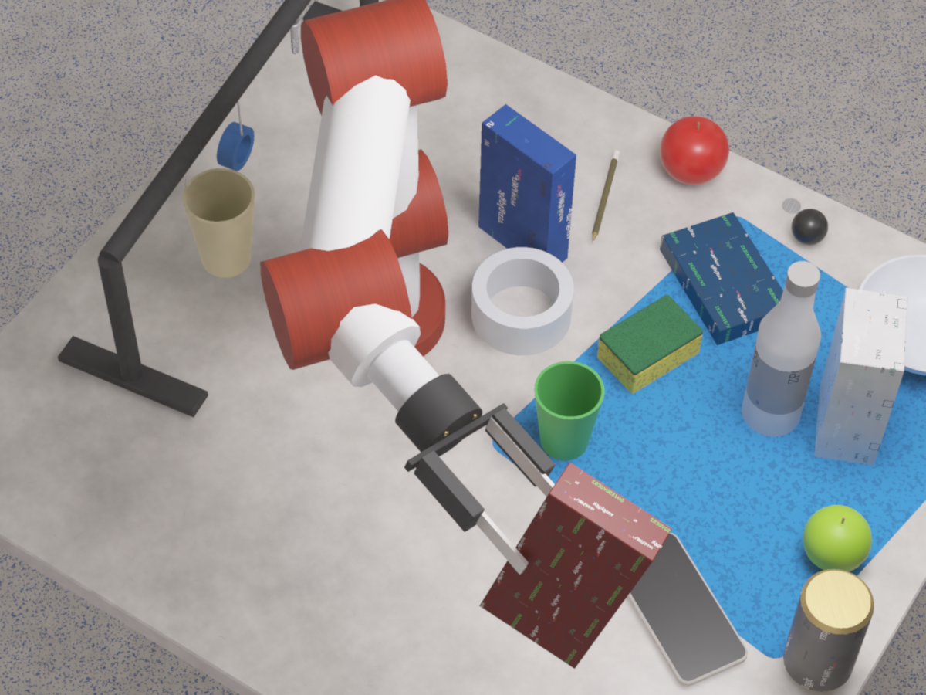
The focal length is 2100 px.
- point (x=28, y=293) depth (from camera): 10 feet
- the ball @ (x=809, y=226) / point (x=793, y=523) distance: 1 foot
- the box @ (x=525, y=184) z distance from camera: 7 feet
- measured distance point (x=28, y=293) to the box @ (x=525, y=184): 4 feet
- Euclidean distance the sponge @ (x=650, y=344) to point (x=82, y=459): 2 feet
